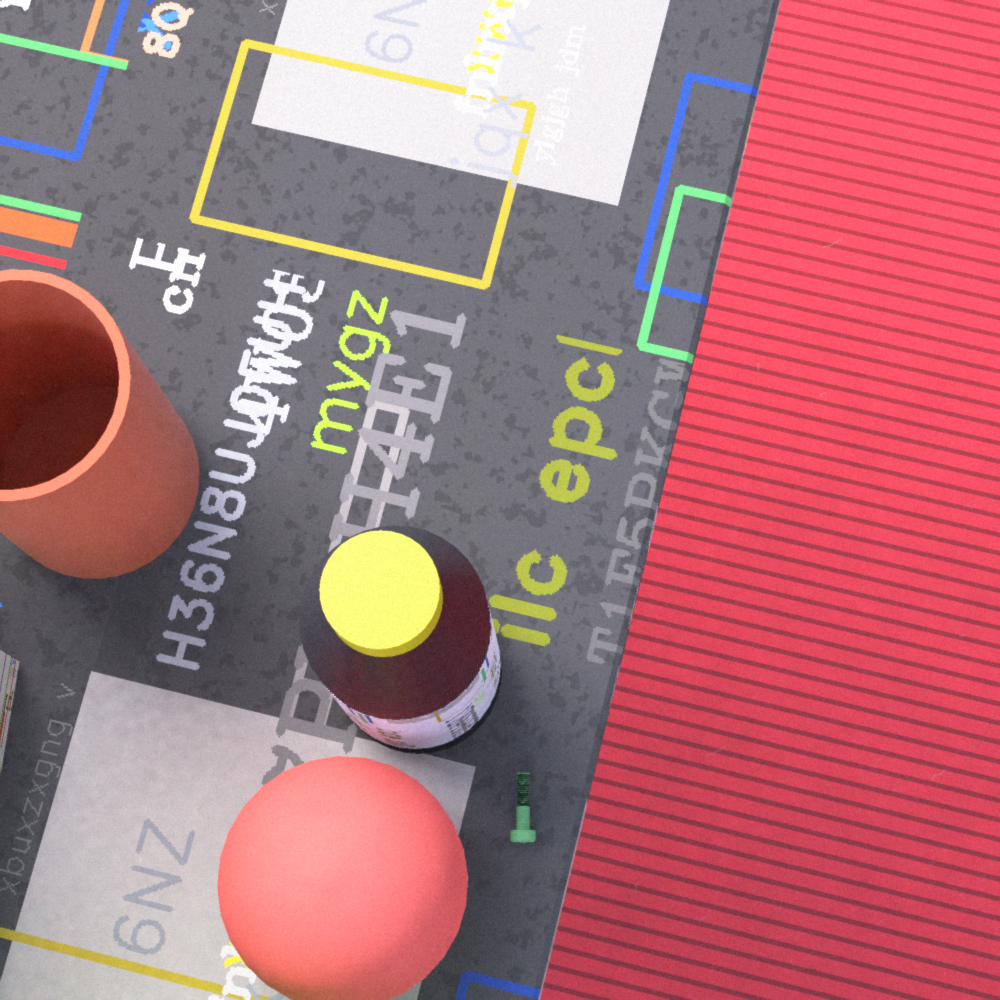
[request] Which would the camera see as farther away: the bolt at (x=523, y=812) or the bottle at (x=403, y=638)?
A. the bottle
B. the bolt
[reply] B
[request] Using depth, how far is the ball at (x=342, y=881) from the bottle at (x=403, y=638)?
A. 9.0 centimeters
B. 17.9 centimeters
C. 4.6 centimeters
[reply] A
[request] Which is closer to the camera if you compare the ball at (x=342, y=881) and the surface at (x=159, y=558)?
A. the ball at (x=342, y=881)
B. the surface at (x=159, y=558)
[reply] A
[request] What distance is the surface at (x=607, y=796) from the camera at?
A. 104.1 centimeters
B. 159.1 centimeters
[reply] B
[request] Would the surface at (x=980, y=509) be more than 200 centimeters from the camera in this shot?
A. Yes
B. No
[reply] B
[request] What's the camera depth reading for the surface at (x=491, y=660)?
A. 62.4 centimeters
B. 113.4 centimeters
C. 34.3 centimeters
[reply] A
